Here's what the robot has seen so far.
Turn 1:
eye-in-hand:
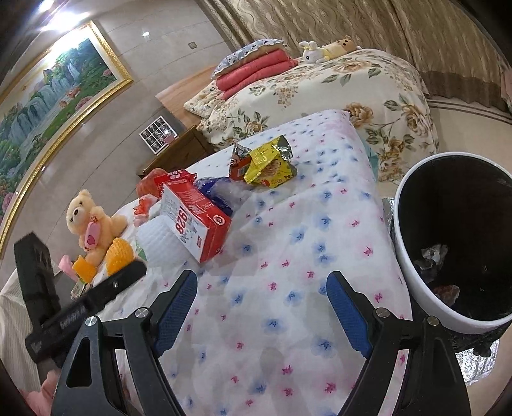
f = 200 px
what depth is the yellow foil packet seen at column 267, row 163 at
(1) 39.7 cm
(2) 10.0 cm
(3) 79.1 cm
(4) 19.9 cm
4

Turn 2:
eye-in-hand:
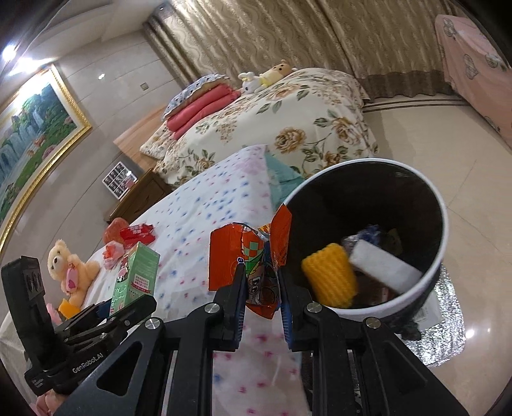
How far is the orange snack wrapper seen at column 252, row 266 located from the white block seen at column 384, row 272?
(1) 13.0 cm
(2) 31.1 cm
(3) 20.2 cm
1

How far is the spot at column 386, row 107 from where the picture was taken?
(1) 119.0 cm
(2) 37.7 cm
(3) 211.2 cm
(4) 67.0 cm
1

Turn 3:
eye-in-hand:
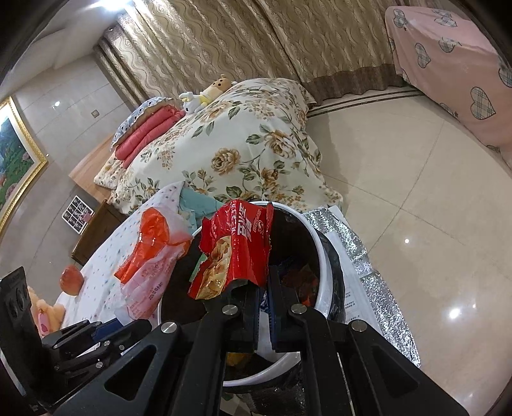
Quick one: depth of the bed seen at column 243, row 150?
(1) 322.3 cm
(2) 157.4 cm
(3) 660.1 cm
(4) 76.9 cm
4

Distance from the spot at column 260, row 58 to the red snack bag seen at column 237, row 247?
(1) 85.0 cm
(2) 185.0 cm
2

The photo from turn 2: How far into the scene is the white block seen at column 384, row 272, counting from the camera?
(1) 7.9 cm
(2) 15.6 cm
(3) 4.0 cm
2

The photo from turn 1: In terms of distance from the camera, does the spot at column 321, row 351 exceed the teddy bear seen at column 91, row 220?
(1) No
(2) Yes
1

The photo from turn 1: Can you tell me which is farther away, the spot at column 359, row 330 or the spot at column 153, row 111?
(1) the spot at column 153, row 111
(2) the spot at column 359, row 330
1

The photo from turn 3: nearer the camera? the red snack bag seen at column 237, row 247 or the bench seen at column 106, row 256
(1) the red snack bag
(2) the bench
1

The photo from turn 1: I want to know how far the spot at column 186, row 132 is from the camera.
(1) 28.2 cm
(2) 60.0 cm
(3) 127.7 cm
3

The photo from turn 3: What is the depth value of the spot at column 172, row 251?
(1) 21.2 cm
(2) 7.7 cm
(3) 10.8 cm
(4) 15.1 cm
4

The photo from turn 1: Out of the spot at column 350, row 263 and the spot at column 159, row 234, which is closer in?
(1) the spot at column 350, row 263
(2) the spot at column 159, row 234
1

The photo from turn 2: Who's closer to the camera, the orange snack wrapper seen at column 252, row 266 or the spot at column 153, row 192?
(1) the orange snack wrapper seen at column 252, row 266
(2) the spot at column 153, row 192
1

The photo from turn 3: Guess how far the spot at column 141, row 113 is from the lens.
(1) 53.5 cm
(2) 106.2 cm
2

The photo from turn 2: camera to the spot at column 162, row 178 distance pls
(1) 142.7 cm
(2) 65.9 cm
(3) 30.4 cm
1

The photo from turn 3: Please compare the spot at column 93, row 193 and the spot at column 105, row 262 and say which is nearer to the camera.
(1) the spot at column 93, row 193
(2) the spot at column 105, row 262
2

